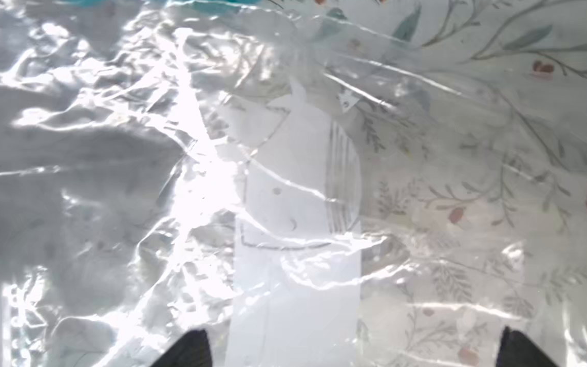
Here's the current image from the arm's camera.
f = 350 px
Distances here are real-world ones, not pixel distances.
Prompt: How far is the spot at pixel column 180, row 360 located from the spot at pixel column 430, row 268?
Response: around 7in

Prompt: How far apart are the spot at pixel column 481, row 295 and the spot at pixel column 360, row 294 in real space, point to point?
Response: around 3in

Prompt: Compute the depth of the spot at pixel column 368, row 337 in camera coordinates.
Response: around 9in

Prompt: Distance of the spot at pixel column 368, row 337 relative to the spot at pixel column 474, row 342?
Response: around 3in

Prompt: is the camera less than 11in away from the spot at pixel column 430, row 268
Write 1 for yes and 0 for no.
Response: 1

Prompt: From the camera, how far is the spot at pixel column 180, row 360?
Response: around 3in

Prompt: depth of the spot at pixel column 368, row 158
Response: around 9in

